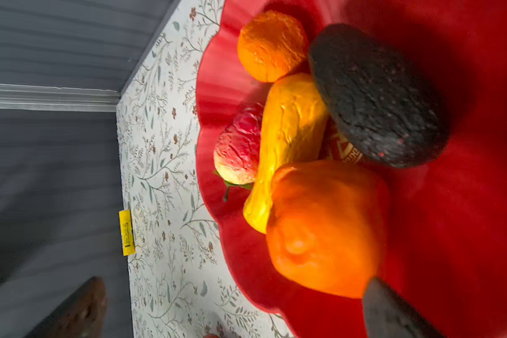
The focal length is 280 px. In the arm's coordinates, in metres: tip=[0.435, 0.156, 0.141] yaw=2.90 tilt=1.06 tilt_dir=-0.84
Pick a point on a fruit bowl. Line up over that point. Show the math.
Fruit bowl: at (478, 62)
Spot straight below the gripper: (357, 248)
Offset right in the image ≈ 0.042 m
Offset up in the image ≈ 0.080 m
Image right, in the arm's axes = (cos(yaw), sin(yaw)) = (cos(2.90), sin(2.90)) = (-0.971, 0.239)
Image up, in the arm's axes = (-sin(yaw), cos(yaw)) = (-0.239, -0.971)
Move = offset right × image right + offset up × image up = 0.042 × (-0.971, 0.239) + 0.080 × (-0.239, -0.971) = (-0.060, -0.068) m
Target = tip + move = (0.435, 0.156) + (-0.060, -0.068) = (0.375, 0.088) m
Distance to move = √((-0.060)² + (-0.068)²) = 0.091 m
Lined up already (within 0.02 m)? 0.091 ≥ 0.02, so no
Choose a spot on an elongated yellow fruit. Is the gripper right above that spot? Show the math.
Elongated yellow fruit: at (287, 131)
Spot straight below the gripper: (357, 248)
Offset right in the image ≈ -0.056 m
Offset up in the image ≈ 0.056 m
Image right, in the arm's axes = (cos(yaw), sin(yaw)) = (cos(2.90), sin(2.90)) = (-0.971, 0.239)
Image up, in the arm's axes = (-sin(yaw), cos(yaw)) = (-0.239, -0.971)
Move = offset right × image right + offset up × image up = -0.056 × (-0.971, 0.239) + 0.056 × (-0.239, -0.971) = (0.041, -0.068) m
Target = tip + move = (0.435, 0.156) + (0.041, -0.068) = (0.476, 0.088) m
Distance to move = √(0.041² + (-0.068)²) = 0.079 m
Lined up (within 0.02 m)? 0.079 ≥ 0.02, so no
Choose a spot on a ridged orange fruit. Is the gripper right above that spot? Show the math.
Ridged orange fruit: at (326, 232)
Spot straight below the gripper: (357, 248)
Offset right in the image ≈ -0.008 m
Offset up in the image ≈ 0.007 m
Image right, in the arm's axes = (cos(yaw), sin(yaw)) = (cos(2.90), sin(2.90)) = (-0.971, 0.239)
Image up, in the arm's axes = (-sin(yaw), cos(yaw)) = (-0.239, -0.971)
Move = offset right × image right + offset up × image up = -0.008 × (-0.971, 0.239) + 0.007 × (-0.239, -0.971) = (0.006, -0.009) m
Target = tip + move = (0.435, 0.156) + (0.006, -0.009) = (0.441, 0.147) m
Distance to move = √(0.006² + (-0.009)²) = 0.011 m
Lined up (within 0.02 m)? 0.011 < 0.02, so yes
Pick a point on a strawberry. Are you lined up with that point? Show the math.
Strawberry: at (239, 144)
Spot straight below the gripper: (357, 248)
Offset right in the image ≈ -0.100 m
Offset up in the image ≈ 0.048 m
Image right, in the arm's axes = (cos(yaw), sin(yaw)) = (cos(2.90), sin(2.90)) = (-0.971, 0.239)
Image up, in the arm's axes = (-sin(yaw), cos(yaw)) = (-0.239, -0.971)
Move = offset right × image right + offset up × image up = -0.100 × (-0.971, 0.239) + 0.048 × (-0.239, -0.971) = (0.086, -0.071) m
Target = tip + move = (0.435, 0.156) + (0.086, -0.071) = (0.521, 0.085) m
Distance to move = √(0.086² + (-0.071)²) = 0.112 m
Lined up (within 0.02 m)? 0.112 ≥ 0.02, so no
